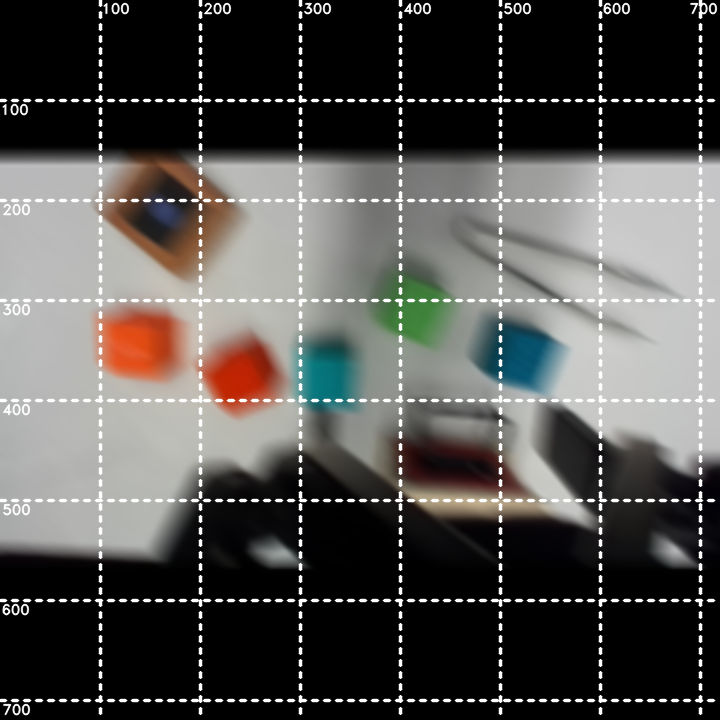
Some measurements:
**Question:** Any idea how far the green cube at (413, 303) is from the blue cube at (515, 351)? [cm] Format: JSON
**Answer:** {"result_cm": 11.5}

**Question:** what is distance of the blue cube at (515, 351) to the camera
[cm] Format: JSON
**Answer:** {"result_cm": 39.0}

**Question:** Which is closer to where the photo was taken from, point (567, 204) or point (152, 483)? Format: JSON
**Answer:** {"result": "point (567, 204)"}

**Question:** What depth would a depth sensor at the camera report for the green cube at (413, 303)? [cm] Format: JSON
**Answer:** {"result_cm": 37.7}

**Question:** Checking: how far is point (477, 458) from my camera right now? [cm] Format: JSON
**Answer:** {"result_cm": 42.5}

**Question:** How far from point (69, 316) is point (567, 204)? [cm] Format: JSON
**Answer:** {"result_cm": 54.1}

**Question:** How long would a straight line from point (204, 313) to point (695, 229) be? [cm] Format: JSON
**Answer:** {"result_cm": 52.9}

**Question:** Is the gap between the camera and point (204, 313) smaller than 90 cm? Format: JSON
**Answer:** {"result": true}

